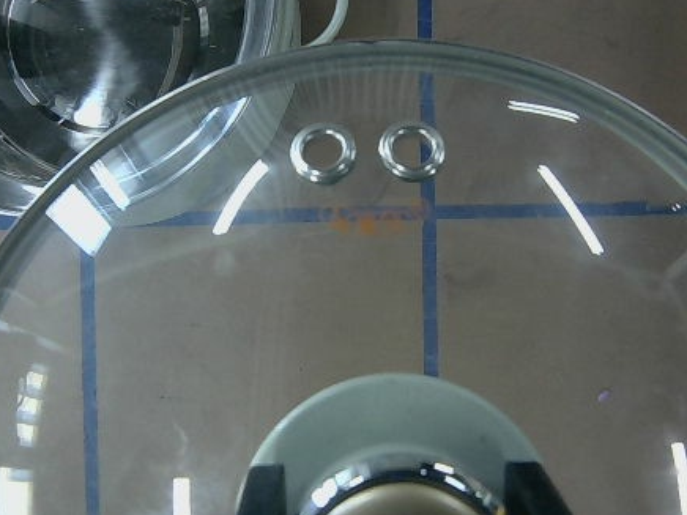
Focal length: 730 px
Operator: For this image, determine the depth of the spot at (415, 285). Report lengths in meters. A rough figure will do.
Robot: ~0.48 m
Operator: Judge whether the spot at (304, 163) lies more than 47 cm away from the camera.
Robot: No
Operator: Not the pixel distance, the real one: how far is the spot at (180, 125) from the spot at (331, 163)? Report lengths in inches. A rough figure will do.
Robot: ~2 in
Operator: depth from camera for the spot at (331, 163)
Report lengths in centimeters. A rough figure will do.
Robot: ~23 cm
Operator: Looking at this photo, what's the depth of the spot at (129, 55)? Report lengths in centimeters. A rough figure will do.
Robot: ~46 cm
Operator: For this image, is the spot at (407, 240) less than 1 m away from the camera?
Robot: Yes
